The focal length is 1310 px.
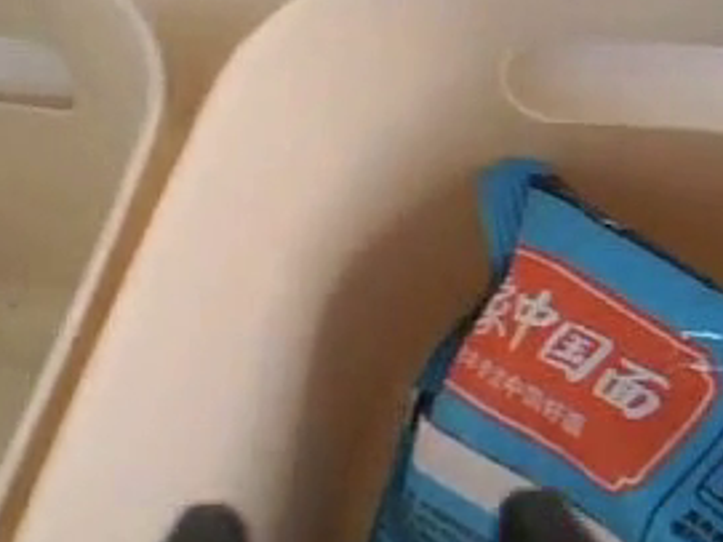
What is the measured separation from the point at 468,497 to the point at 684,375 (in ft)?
0.157

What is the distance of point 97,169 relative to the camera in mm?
353

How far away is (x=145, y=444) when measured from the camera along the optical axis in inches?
9.33

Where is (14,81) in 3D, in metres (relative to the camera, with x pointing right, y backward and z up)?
(-0.089, -0.339, 0.049)

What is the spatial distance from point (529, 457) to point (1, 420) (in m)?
0.203

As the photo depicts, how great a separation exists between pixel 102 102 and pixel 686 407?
6.25 inches

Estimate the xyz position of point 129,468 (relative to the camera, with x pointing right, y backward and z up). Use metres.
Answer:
(-0.041, -0.232, -0.035)

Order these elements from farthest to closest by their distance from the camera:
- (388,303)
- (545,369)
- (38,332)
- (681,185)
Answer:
(38,332) > (388,303) > (681,185) > (545,369)

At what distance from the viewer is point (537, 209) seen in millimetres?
278

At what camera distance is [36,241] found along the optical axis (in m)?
0.392

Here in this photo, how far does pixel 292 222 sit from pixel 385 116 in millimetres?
35

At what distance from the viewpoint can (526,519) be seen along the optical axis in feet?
0.367

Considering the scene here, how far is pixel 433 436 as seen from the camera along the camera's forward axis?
26.4cm

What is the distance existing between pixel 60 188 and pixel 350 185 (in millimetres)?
104

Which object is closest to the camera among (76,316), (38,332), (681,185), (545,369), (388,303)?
(76,316)

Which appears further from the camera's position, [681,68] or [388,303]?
[388,303]

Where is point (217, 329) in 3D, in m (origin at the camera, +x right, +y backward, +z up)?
(-0.029, -0.260, -0.012)

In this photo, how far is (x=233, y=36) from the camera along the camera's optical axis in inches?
12.51

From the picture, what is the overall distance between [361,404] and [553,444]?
93 mm

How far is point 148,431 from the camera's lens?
238mm

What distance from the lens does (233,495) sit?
0.877 feet

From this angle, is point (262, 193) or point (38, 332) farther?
point (38, 332)

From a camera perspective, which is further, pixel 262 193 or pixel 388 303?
pixel 388 303
